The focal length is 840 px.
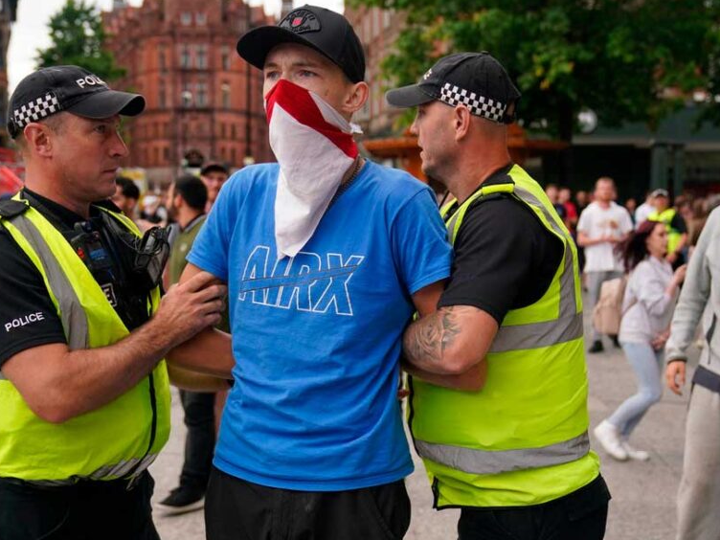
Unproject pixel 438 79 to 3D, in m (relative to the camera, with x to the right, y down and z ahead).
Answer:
(0.23, -0.55, 2.42)

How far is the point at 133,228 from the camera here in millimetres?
2915

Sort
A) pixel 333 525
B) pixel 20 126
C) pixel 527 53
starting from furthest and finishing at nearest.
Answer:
pixel 527 53 > pixel 20 126 > pixel 333 525

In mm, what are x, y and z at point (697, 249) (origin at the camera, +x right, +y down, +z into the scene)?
(1591, -97, 3927)

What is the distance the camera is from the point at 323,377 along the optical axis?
6.78 feet

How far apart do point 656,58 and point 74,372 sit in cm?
1877

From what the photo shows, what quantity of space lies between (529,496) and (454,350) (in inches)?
19.9

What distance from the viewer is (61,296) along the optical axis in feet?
7.45

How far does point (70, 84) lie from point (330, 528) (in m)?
1.45

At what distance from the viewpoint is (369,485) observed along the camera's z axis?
6.79 ft

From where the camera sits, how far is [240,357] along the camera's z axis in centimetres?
222

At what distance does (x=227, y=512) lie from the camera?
217cm

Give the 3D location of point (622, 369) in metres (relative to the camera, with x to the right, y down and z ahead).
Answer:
(2.88, 1.09, 9.15)

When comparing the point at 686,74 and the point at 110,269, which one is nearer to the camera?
the point at 110,269

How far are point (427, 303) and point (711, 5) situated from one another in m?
20.9

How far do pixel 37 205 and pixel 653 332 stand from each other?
4987 mm

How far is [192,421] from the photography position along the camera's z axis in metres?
5.24

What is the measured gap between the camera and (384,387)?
2.14m

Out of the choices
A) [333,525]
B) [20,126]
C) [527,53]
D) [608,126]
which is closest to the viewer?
[333,525]

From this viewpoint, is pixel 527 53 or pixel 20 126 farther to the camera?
pixel 527 53

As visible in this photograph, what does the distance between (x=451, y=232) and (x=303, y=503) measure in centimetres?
83

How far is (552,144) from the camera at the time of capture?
1673cm

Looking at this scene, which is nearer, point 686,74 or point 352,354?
point 352,354
